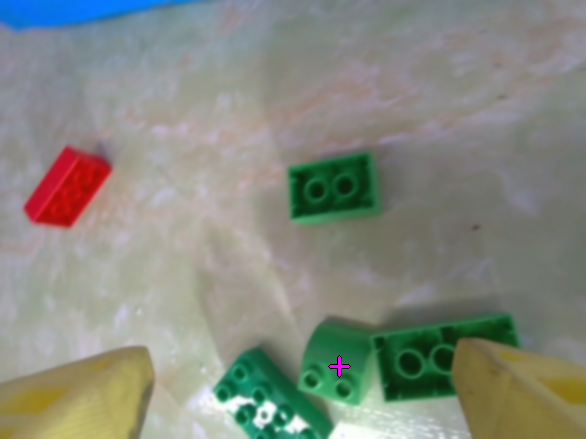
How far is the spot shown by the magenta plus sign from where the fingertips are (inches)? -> 3.5
